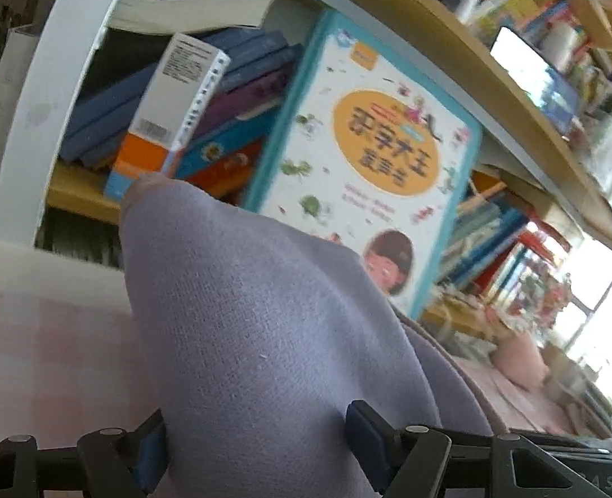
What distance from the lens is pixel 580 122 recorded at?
18.34 inches

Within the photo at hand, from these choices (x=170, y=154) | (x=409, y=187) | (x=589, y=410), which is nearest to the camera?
(x=170, y=154)

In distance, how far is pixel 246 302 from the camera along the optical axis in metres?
0.150

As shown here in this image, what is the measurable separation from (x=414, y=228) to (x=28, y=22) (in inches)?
18.76

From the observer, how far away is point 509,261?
2.086 ft

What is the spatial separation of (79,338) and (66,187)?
0.138 m

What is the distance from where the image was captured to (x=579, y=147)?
18.94 inches

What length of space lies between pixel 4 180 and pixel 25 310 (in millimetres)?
104

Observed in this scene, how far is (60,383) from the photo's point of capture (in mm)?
179

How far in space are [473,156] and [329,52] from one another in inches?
8.72

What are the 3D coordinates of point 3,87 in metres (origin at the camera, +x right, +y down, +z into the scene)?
(-0.244, -0.147, 0.267)

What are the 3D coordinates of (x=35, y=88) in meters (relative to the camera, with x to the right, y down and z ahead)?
(-0.175, -0.115, 0.225)

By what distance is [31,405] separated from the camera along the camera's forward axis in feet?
0.515

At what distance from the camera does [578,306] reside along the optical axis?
746 millimetres

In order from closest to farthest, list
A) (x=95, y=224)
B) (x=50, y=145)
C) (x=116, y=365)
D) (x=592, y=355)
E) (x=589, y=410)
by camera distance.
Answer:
(x=116, y=365)
(x=50, y=145)
(x=95, y=224)
(x=589, y=410)
(x=592, y=355)

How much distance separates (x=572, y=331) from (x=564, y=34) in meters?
0.582

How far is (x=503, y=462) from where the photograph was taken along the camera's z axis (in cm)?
7.8

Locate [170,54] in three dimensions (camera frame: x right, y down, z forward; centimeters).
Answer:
(-9.7, -15.0, 28.3)

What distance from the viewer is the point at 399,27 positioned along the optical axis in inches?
16.38

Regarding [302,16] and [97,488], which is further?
[302,16]

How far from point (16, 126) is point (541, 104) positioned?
0.540m

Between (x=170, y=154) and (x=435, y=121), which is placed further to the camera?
(x=435, y=121)

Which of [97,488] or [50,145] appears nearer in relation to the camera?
[97,488]
